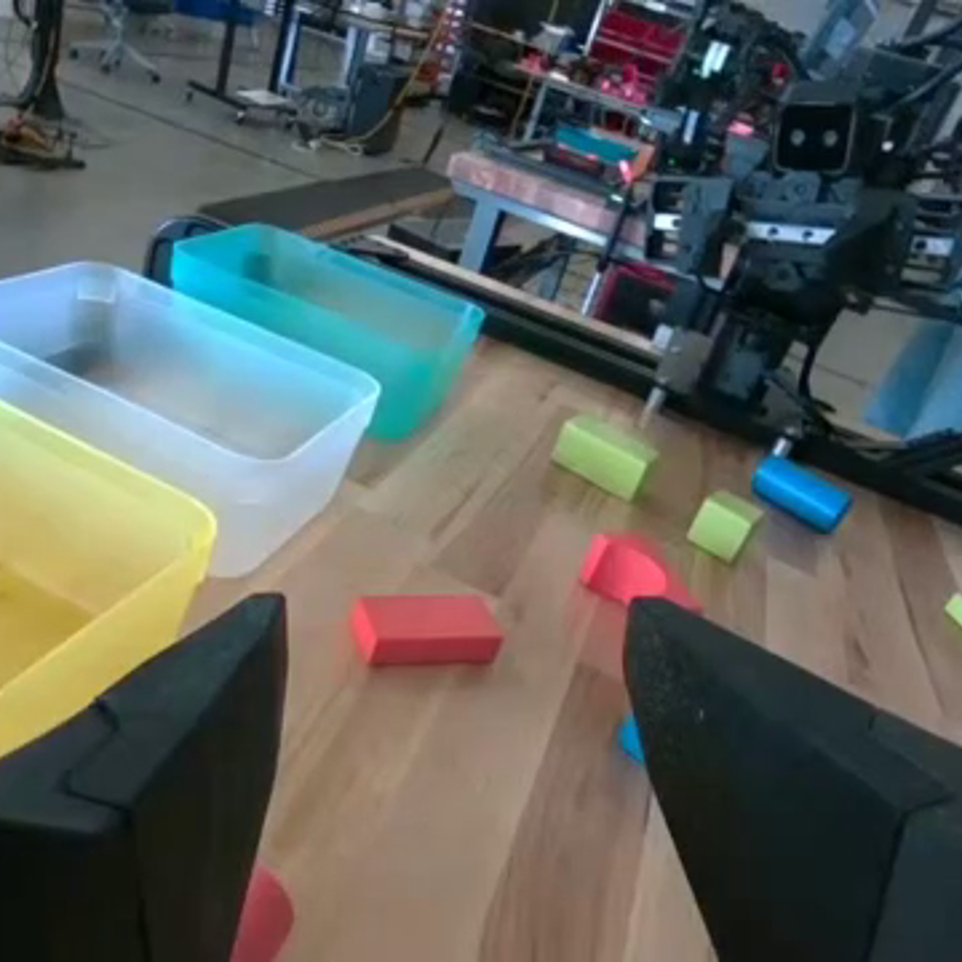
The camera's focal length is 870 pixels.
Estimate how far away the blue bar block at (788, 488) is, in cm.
55.9
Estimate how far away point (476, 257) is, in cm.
166.7
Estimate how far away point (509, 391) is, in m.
0.657
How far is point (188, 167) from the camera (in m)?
4.403
